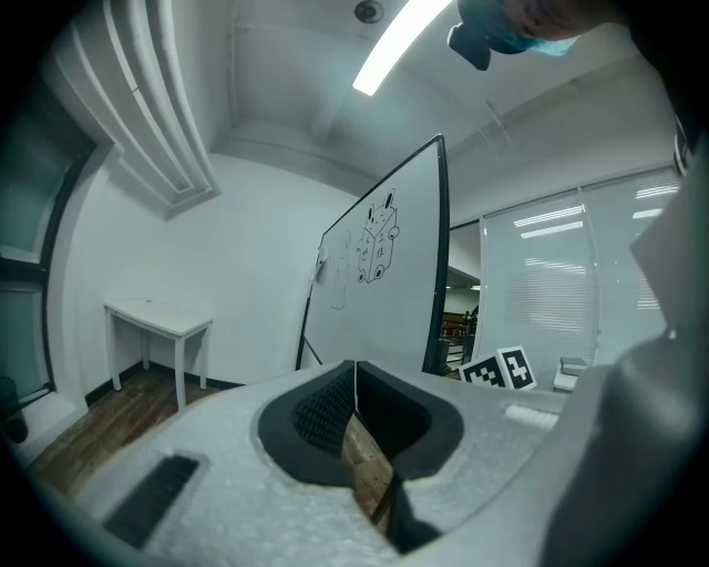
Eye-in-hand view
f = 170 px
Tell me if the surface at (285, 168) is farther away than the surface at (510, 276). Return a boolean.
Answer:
true
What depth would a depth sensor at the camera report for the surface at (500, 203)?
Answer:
1.53 meters
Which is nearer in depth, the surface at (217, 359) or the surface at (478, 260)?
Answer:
the surface at (217, 359)
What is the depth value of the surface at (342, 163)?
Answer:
2.13 meters
